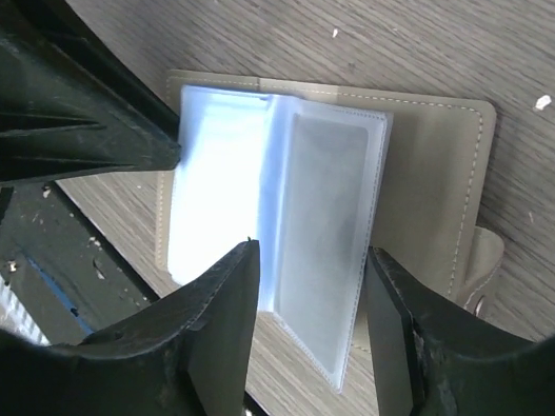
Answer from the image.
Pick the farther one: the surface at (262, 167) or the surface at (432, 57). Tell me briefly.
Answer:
The surface at (262, 167) is the farther one.
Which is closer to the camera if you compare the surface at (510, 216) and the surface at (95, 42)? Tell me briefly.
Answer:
Pretty sure it's the surface at (510, 216).
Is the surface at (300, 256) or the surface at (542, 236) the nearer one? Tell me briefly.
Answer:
Closer: the surface at (542, 236)
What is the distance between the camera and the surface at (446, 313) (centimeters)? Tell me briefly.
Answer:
8.6 cm, roughly.
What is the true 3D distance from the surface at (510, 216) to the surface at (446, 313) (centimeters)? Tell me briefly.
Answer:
~8.1 cm
